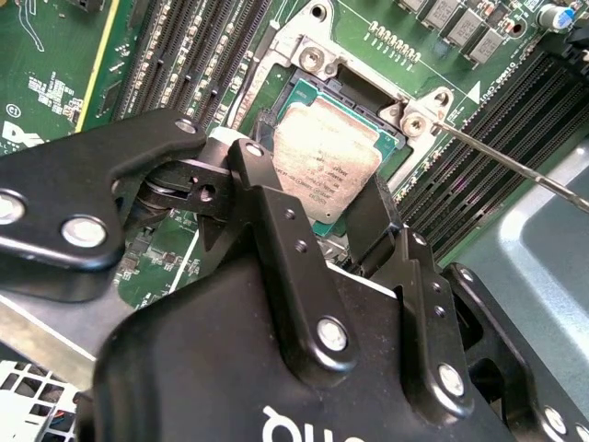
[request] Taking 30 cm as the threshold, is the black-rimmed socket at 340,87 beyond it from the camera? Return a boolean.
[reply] False
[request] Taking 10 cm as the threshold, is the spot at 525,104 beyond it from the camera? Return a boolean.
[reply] True
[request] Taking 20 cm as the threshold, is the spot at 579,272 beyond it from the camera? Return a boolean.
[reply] False
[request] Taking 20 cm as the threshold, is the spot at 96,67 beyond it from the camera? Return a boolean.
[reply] False
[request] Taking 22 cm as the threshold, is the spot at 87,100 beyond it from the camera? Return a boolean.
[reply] False
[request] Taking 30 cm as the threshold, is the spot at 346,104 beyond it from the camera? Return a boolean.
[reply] False
